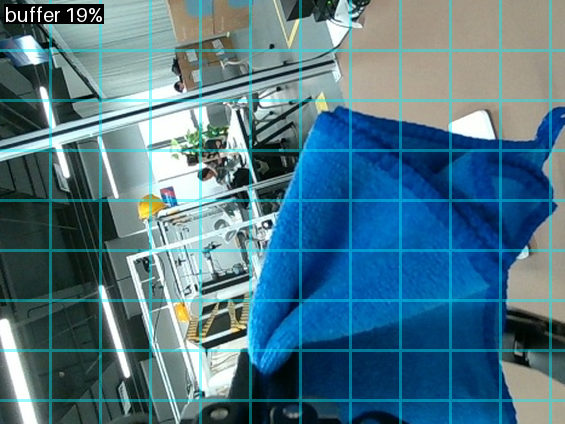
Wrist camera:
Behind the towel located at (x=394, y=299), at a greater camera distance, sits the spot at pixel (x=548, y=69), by 42 cm.
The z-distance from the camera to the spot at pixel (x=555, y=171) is 61 cm.
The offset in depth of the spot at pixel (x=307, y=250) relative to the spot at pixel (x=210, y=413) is 3 cm.
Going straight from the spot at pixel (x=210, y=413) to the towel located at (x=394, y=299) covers 7 cm.
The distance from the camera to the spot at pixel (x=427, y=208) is 15 cm.
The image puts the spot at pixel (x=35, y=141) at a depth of 116 cm.
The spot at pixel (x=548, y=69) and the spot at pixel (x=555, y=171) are 13 cm apart.
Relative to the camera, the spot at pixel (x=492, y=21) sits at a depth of 64 cm.
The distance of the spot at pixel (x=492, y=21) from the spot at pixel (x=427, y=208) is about 62 cm.
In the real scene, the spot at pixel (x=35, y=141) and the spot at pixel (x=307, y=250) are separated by 119 cm, point to point.
